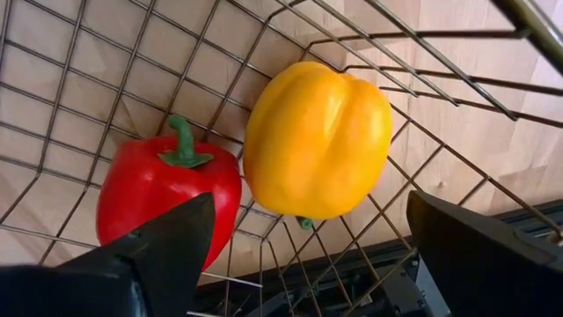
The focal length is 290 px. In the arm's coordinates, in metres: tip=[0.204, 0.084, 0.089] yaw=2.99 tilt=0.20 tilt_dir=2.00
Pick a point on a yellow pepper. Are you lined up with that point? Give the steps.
Yellow pepper: pixel (318, 139)
Going straight down, the gripper lands at: (297, 165)
Gap right in the picture ≈ 0.009 m
Gap up in the picture ≈ 0.013 m
Picture right, in the arm's axes = (cos(yaw), sin(yaw)) = (cos(2.99), sin(2.99)) = (-0.989, 0.151)
Picture up, in the arm's axes = (-sin(yaw), cos(yaw)) = (-0.151, -0.989)
Move = gap right × picture right + gap up × picture up = 0.009 × (-0.989, 0.151) + 0.013 × (-0.151, -0.989) = (-0.011, -0.011) m
Goal = tip + move = (0.204, 0.084) + (-0.011, -0.011) = (0.193, 0.073) m
Distance to move = √((-0.011)² + (-0.011)²) = 0.016 m
Lined up (within 0.02 m)? 0.016 < 0.02, so yes
